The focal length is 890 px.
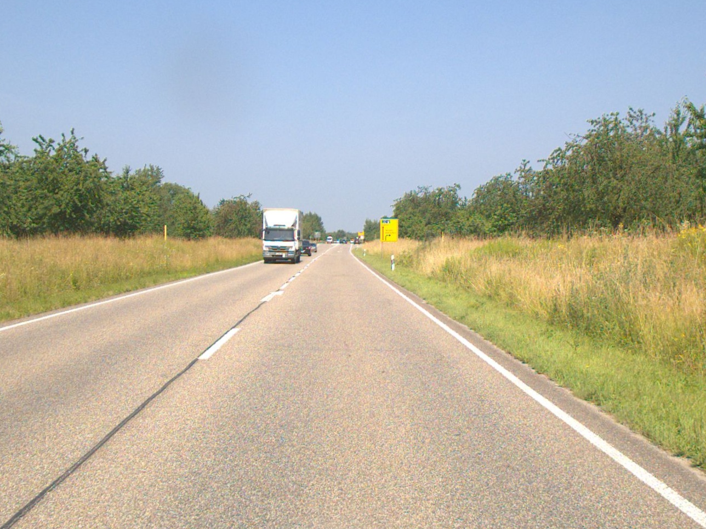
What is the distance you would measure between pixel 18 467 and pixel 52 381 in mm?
3853

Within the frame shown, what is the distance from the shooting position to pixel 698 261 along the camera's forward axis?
15288mm

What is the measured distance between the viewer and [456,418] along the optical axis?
7914mm

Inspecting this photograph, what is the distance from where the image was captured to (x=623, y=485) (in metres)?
5.72

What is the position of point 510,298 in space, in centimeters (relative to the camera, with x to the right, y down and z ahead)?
(406, 82, 2281)

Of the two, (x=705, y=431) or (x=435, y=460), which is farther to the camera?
(x=705, y=431)

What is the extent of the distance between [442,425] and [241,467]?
200 cm

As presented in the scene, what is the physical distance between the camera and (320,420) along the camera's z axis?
790 centimetres

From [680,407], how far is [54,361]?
746cm

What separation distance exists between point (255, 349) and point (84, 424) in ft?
17.5

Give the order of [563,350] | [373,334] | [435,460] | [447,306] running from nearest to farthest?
[435,460]
[563,350]
[373,334]
[447,306]

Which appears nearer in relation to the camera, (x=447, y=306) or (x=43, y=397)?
(x=43, y=397)

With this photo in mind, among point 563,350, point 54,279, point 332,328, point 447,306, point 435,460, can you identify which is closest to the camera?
point 435,460

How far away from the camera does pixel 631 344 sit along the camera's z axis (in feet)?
45.4

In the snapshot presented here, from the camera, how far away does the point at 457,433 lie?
736cm

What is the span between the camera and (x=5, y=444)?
6.72 meters

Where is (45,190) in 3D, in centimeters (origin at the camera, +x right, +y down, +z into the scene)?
(-2065, -476, 5936)

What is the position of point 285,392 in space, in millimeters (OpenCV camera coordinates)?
(-698, 1261, 9179)

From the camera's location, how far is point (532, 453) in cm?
674

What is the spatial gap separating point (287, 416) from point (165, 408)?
1.21 m

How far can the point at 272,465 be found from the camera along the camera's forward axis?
6200mm

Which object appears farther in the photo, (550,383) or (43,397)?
(550,383)

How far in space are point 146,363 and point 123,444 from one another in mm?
4475
